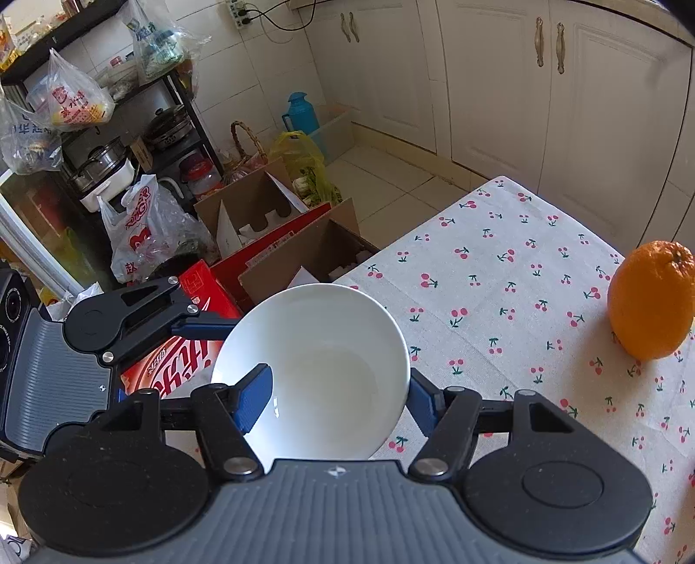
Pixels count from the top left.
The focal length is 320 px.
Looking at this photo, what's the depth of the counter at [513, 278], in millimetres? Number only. 241
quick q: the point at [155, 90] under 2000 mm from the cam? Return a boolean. True
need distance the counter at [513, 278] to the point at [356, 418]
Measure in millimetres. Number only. 182
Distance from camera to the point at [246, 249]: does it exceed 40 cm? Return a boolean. True
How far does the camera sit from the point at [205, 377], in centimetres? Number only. 25.4
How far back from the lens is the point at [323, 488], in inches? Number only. 1.9
